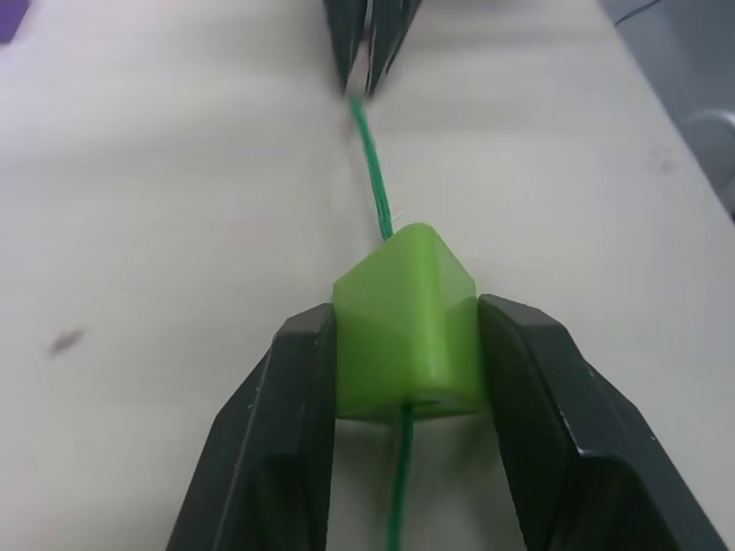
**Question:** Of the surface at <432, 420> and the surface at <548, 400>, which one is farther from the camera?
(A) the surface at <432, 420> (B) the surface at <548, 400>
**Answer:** (A)

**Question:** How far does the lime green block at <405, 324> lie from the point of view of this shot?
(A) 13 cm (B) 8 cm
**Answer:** (B)

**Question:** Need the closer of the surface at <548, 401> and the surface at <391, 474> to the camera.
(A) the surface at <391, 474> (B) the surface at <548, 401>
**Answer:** (B)

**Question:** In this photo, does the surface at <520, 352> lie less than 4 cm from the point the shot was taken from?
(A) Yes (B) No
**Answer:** (B)

